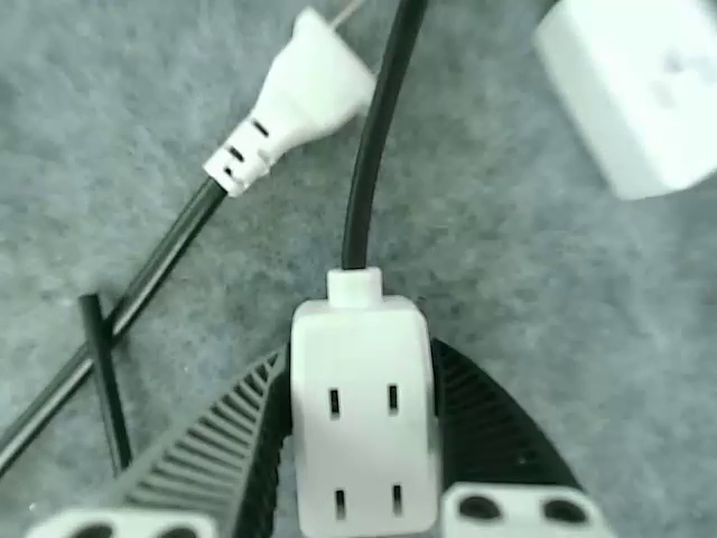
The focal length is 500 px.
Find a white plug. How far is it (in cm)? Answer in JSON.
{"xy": [362, 372], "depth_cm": 9.8}
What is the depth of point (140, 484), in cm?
7.9
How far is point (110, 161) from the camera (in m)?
0.110
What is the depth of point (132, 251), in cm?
11.2
